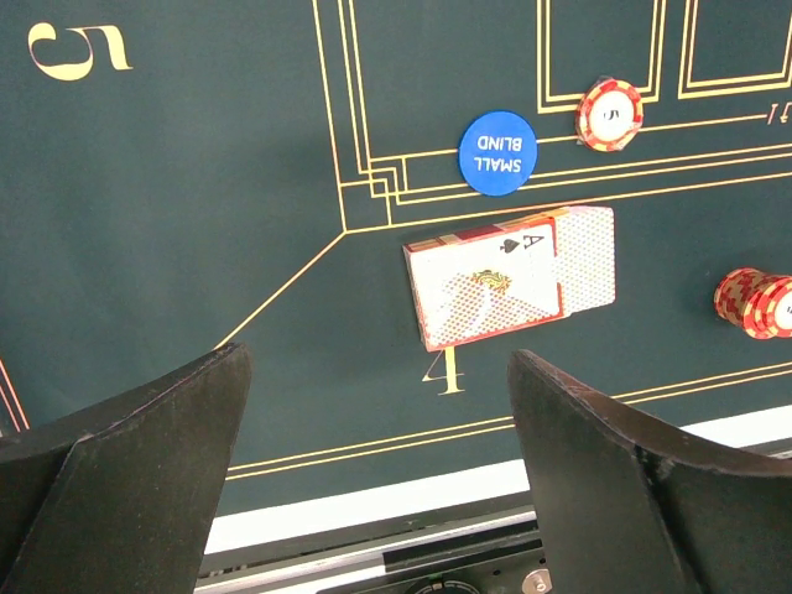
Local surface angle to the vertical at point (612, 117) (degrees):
89
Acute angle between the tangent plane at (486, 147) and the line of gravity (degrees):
88
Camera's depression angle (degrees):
69
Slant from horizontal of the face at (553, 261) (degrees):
3
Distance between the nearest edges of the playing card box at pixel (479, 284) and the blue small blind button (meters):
0.015
